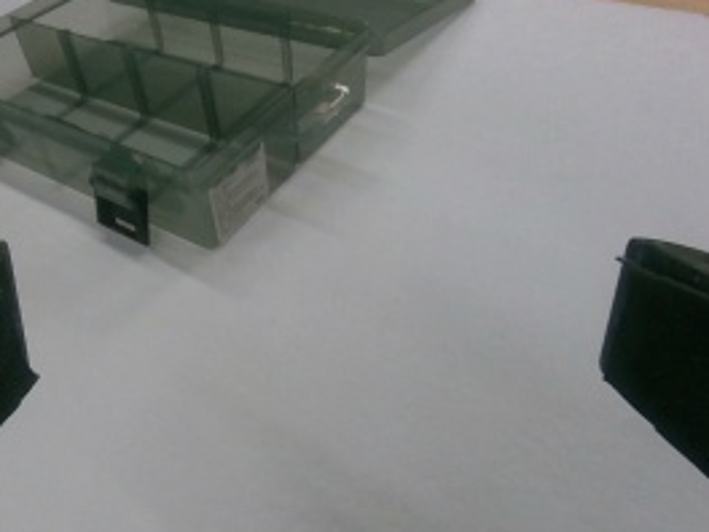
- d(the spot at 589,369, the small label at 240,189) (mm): 138
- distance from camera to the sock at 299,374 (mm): Not in frame
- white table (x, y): 452,218
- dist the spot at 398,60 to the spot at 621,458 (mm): 243
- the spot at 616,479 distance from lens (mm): 169
